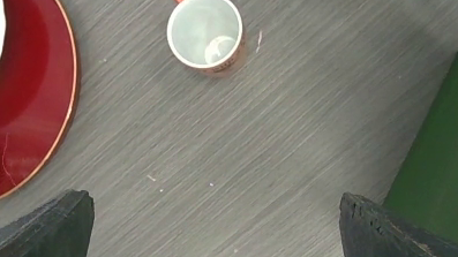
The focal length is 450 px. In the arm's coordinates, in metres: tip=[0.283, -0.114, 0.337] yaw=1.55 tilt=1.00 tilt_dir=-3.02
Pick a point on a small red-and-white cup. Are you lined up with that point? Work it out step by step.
Small red-and-white cup: pixel (205, 33)
Where the gripper would land, going straight down: (286, 196)
Error right in the picture: about -0.076 m
Error up in the picture: about 0.165 m
Picture right, in the arm's axes = (cos(yaw), sin(yaw)) = (cos(1.55), sin(1.55)) = (0.021, 1.000)
Picture up, in the arm's axes = (-sin(yaw), cos(yaw)) = (-1.000, 0.021)
Move = error right * picture right + error up * picture up = -0.076 * (0.021, 1.000) + 0.165 * (-1.000, 0.021) = (-0.167, -0.073) m
Target = tip + move = (0.283, -0.114) + (-0.167, -0.073) = (0.116, -0.187) m
Distance to move = sqrt((-0.167)^2 + (-0.073)^2) = 0.182 m
Lined up (within 0.02 m)? 0.182 >= 0.02, so no
